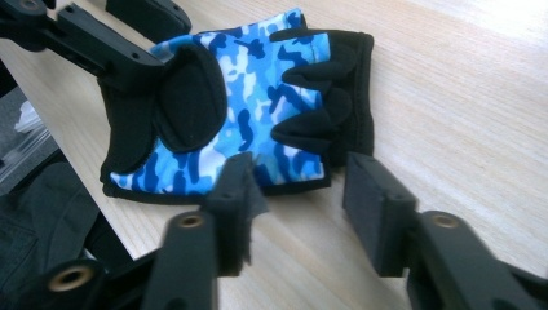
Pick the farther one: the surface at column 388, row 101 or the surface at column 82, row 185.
I think the surface at column 82, row 185.
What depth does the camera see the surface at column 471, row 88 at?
It's 12.4 centimetres away.
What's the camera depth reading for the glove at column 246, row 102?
The depth is 11.8 centimetres.
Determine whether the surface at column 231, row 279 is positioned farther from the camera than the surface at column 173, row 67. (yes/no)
no
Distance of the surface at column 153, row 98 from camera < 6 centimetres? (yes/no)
no
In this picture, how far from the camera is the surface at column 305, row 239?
It's roughly 11.6 centimetres from the lens.
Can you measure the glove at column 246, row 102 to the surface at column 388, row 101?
6.7 centimetres or so.
